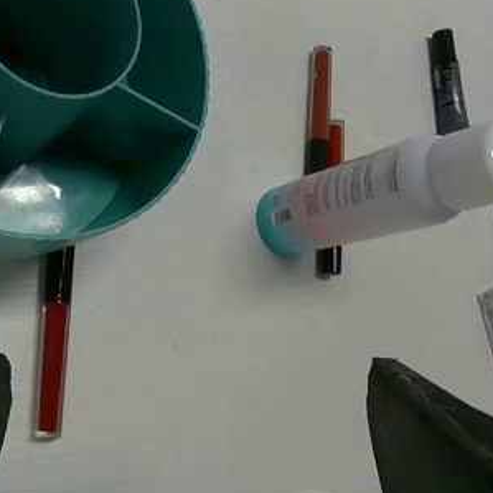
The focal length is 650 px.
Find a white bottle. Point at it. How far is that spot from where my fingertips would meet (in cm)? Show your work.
Where the fingertips would meet: pixel (185, 371), depth ≈ 14.9 cm
White bottle: pixel (409, 185), depth ≈ 30.0 cm
Forward = object depth − fingertip depth = 30.0 − 14.9 = 15.1 cm
Right of the fingertips ≈ 9.9 cm
Down from the fingertips ≈ -6.9 cm
Distance = √(forward² + right² + down²) = √(15.1² + 9.9² + (-6.9)²) = 19.3 cm
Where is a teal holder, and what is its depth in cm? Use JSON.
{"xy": [76, 70], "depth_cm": 28.2}
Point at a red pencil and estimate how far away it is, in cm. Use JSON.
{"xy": [58, 267], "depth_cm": 31.9}
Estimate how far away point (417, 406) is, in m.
0.112
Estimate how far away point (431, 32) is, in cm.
50.5
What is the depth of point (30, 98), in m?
0.215
